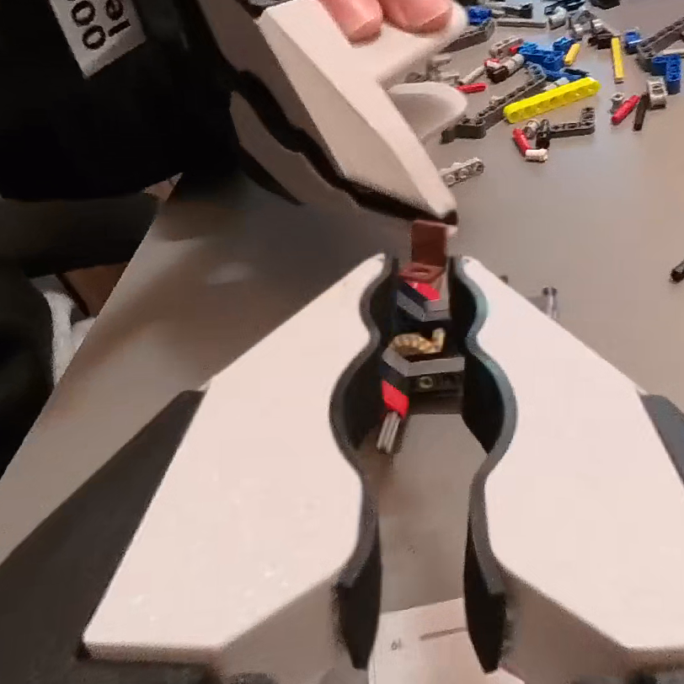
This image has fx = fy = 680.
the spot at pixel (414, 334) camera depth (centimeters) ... 24.0
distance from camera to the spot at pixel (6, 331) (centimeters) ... 33.9
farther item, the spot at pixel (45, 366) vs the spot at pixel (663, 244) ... spot at pixel (45, 366)
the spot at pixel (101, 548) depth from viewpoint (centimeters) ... 7.6
